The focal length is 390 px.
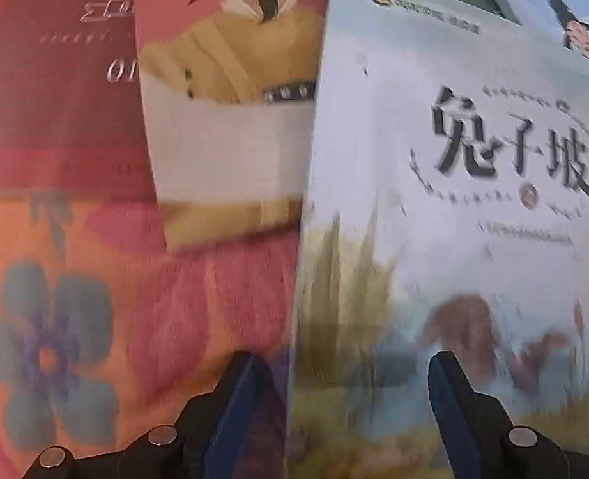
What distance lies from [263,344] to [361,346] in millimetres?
32

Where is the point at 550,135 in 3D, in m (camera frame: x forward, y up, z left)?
(0.139, 0.046, -0.108)

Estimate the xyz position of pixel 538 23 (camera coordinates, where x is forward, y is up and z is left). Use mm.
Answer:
(151, 114, -120)

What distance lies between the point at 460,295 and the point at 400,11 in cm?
11.1

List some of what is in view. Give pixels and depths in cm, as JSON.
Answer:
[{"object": "dark red book", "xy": [46, 44], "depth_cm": 11.6}, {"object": "pink book", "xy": [218, 44], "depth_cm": 12.5}, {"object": "pale rabbit book", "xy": [474, 190], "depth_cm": 13.3}]

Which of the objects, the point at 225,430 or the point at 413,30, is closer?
the point at 225,430

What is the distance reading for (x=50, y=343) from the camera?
0.108 m

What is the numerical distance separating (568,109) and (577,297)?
0.284 feet

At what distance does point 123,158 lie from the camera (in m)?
0.119

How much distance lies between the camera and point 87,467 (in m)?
0.070

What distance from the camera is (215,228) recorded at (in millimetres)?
120

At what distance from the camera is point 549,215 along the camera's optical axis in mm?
138

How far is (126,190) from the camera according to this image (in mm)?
118

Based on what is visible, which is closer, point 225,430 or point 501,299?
point 225,430

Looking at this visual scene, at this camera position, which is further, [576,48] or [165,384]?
[576,48]

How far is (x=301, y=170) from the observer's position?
0.127 m

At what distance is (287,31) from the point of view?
0.130 metres
